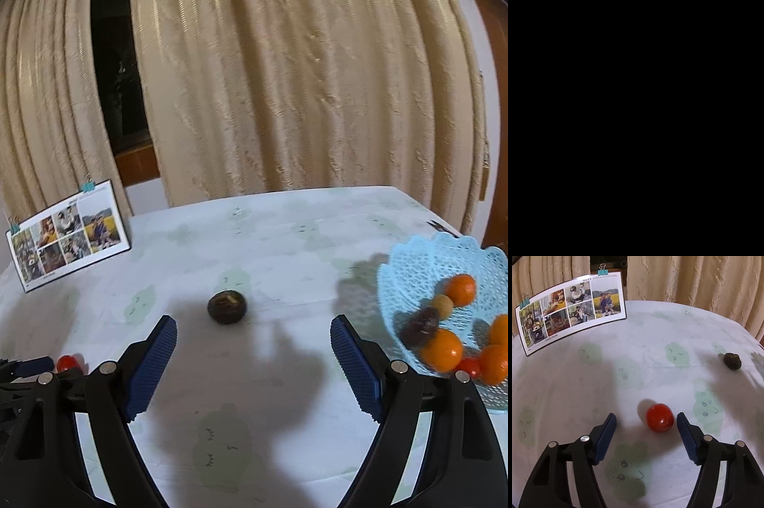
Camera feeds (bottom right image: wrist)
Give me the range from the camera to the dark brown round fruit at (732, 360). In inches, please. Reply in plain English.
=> The depth is 6.8 inches.
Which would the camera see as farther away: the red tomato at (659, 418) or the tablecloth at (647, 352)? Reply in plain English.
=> My answer is the tablecloth.
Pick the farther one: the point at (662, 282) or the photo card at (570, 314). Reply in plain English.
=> the point at (662, 282)
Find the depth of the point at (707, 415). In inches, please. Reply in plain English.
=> Around 5.0 inches.
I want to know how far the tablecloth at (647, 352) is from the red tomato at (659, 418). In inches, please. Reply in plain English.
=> approx 4.8 inches
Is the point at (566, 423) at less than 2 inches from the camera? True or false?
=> false
